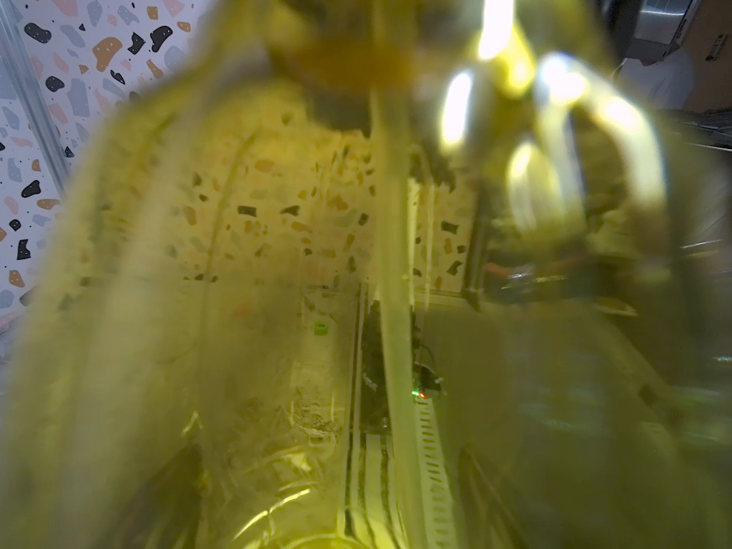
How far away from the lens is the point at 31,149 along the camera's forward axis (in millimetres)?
604

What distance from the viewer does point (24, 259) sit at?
1.986 ft

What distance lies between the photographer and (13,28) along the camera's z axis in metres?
0.54

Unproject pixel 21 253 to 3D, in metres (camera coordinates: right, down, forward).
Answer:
(-0.754, -0.045, 0.596)

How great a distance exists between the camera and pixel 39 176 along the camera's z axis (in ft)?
2.05

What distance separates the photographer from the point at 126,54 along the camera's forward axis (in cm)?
58.7

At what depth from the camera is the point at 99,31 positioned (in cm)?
56.7

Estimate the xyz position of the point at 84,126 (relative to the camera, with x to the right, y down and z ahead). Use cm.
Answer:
(-63.1, -31.1, 63.6)

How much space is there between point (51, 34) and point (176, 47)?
0.24 m

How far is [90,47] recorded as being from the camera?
0.58 metres

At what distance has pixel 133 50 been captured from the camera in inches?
23.05

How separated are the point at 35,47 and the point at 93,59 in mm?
111

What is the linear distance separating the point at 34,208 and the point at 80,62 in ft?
1.02

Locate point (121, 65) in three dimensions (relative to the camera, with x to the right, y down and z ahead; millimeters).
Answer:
(-503, -401, 594)

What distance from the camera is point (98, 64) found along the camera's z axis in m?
0.59
